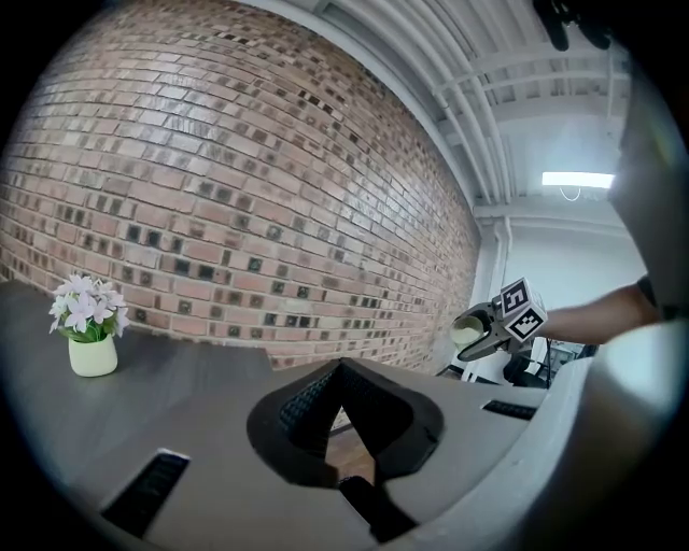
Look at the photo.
the cup located at [468, 328] range from camera (cm): 30.5
the surface at [362, 344] or the surface at [398, 392] nearer camera: surface at [398, 392]
distant one of the surface at [325, 168], the surface at [490, 297]: surface at [490, 297]
depth to the surface at [374, 328] (cm): 88.5
the surface at [430, 212] camera distance (cm): 108.0
camera range to the surface at [336, 201] (cm): 63.1
